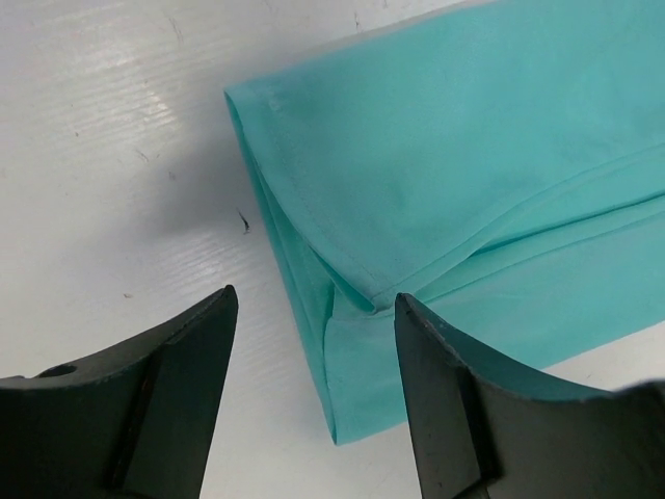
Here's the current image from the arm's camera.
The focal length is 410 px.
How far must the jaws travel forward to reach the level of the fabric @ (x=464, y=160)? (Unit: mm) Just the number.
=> 101
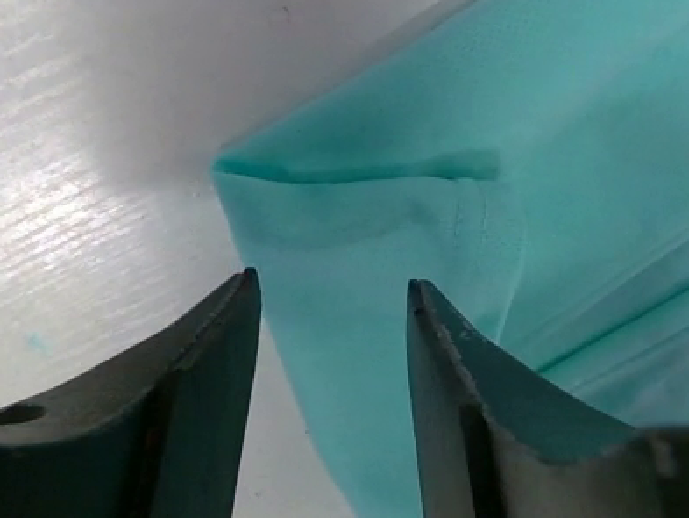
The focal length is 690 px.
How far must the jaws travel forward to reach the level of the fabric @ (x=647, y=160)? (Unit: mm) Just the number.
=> 54
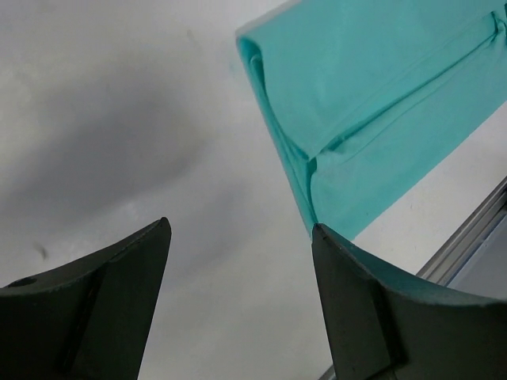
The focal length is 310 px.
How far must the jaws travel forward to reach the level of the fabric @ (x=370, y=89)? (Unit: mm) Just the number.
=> 186
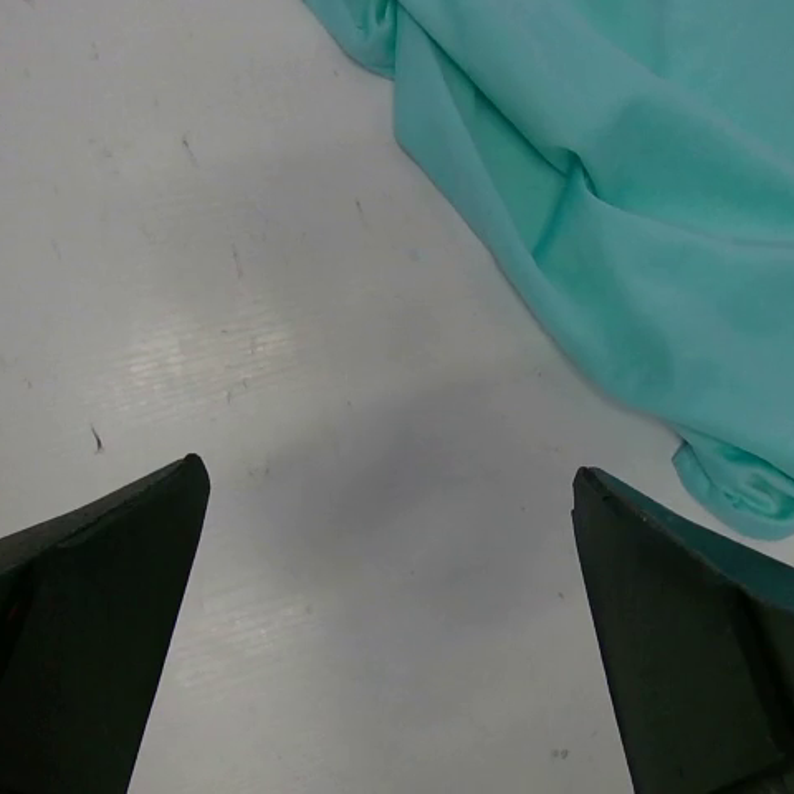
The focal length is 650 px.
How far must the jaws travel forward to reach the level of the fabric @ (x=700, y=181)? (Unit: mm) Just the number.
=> 225
